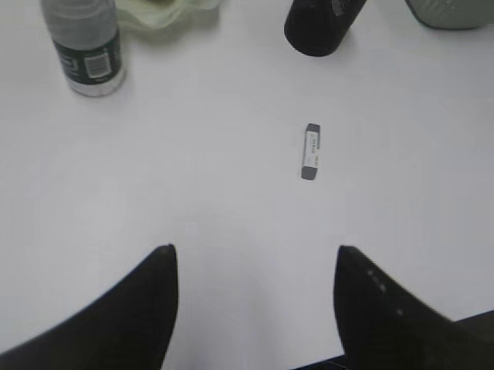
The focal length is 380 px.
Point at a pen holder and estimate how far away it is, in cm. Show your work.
Location: (321, 27)
Edges: (284, 28), (349, 28)
Size in pixels = 349 - 284 = 65 px
Actual size ≈ 8.0 cm
Distance = focal length × actual size / size in pixels = 380 × 8.0 / 65 = 46.8 cm
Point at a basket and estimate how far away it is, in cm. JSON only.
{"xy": [451, 12], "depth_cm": 51.2}
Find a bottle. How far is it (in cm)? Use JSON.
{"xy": [85, 42], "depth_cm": 32.4}
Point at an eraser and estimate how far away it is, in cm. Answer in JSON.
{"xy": [311, 151], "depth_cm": 42.2}
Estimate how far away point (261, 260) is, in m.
0.372
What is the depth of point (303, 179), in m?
0.417
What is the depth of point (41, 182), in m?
0.358
